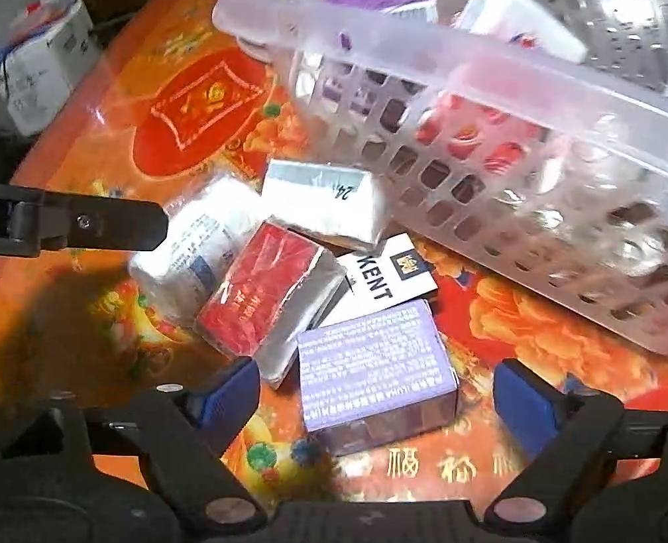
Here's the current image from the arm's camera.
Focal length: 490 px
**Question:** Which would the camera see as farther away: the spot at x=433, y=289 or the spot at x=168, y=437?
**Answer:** spot at x=433, y=289

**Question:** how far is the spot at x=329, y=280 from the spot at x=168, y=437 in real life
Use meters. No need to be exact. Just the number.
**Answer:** 0.13

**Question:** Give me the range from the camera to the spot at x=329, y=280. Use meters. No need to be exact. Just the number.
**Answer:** 0.21

